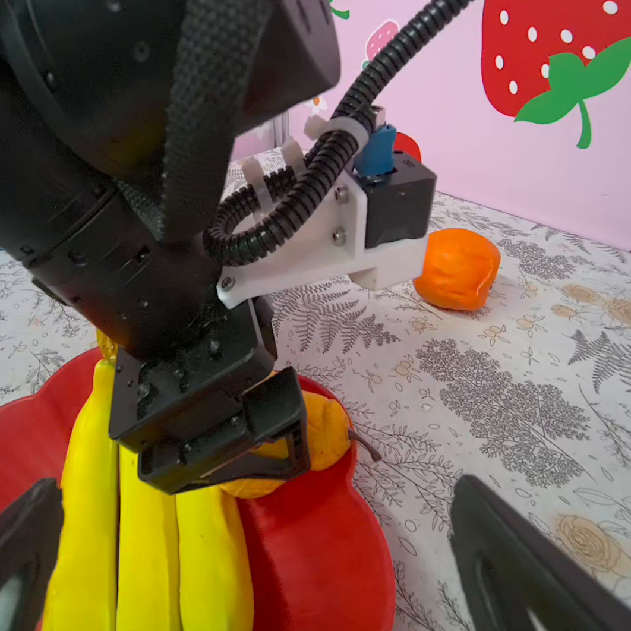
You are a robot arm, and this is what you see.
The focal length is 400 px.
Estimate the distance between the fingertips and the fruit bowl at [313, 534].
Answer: 5.6 in
